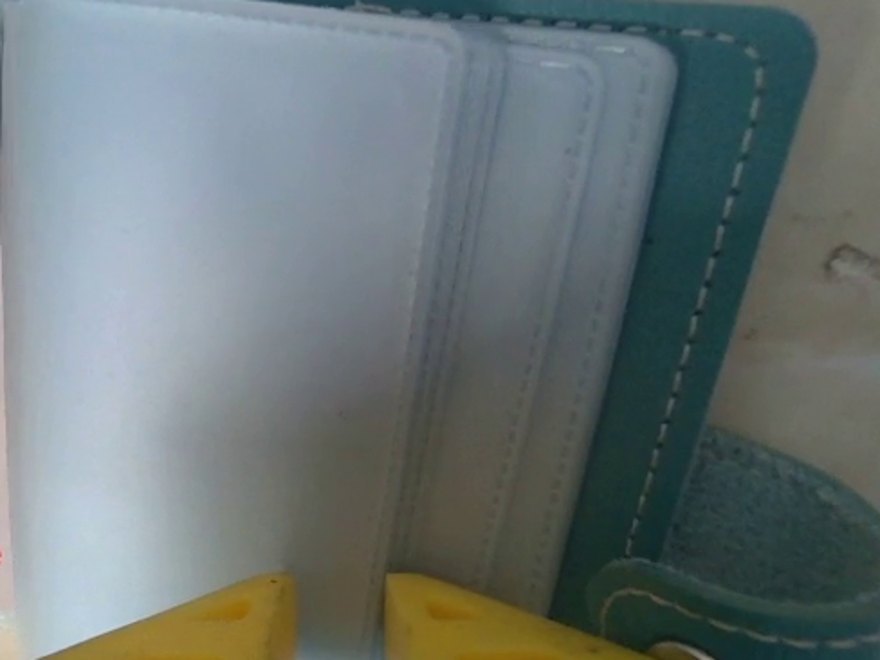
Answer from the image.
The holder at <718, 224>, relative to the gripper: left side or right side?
right
